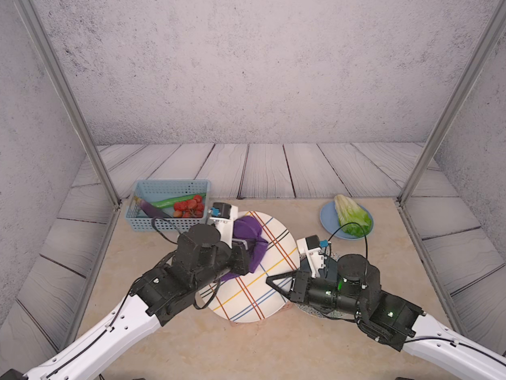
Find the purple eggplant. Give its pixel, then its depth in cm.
(152, 211), 117.2 cm
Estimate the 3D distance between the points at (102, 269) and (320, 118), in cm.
89.5
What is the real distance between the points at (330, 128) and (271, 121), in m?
0.20
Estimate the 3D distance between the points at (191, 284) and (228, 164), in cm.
70.8
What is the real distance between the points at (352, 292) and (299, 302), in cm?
10.0
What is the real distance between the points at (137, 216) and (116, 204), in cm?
15.7
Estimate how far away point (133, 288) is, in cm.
48.8
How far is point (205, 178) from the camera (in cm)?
119.9
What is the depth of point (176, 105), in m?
0.98
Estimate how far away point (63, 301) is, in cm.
92.2
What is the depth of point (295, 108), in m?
0.98
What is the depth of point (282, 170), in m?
1.17
